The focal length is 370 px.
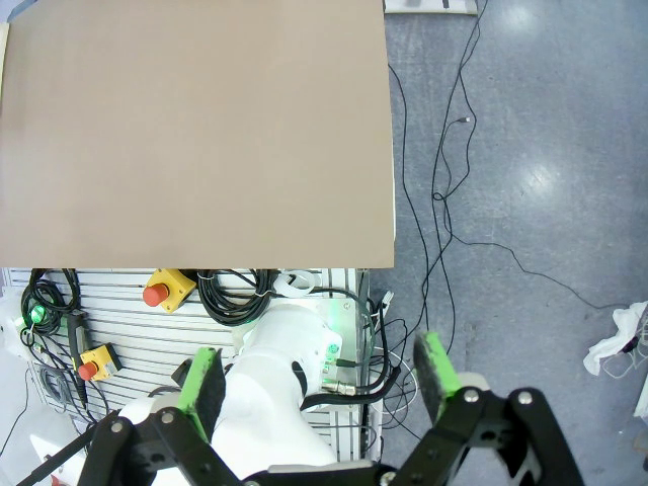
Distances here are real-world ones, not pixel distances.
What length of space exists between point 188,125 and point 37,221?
0.403 m

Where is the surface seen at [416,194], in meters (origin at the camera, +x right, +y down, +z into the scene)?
(0.337, -0.197, 1.302)

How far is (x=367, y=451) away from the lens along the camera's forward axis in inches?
29.49

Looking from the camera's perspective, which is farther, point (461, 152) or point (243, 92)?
point (461, 152)

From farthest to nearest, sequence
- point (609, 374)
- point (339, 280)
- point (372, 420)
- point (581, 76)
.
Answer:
point (609, 374) > point (581, 76) > point (372, 420) > point (339, 280)

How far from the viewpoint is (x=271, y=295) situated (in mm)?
640

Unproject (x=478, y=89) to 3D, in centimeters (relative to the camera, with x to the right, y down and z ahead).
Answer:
(57.2, -59.2, 118.9)

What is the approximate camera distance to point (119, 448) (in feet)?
0.268

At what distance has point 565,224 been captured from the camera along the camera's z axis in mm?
1226

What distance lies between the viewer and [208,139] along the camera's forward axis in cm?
48.2

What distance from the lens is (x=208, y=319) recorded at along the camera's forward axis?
0.698 m

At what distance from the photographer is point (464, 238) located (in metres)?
1.303

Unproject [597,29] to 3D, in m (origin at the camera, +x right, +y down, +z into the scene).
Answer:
(1.169, -0.936, 1.028)

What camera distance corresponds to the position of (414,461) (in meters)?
0.079

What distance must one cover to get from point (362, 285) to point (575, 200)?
1.117 m

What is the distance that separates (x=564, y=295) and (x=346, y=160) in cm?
129.7

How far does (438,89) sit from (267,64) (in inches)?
38.25

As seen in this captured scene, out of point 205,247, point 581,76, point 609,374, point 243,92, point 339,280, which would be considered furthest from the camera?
point 609,374

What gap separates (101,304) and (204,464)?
0.828m

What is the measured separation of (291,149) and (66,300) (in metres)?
0.732

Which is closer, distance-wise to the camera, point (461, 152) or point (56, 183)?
point (56, 183)

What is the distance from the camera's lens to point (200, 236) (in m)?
0.514

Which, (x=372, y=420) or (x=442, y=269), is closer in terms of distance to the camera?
(x=372, y=420)
